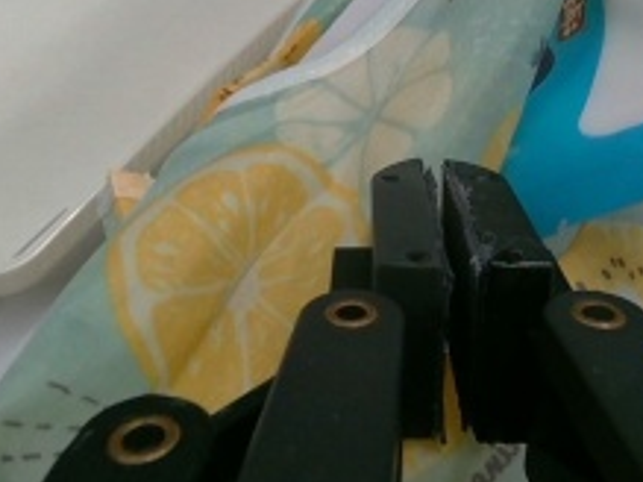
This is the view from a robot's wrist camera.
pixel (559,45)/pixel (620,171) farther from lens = Pixel (559,45).
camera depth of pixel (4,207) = 28.9 cm.
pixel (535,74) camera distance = 12.0 cm.
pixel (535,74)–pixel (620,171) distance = 2.7 cm.
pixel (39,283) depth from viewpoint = 28.2 cm.
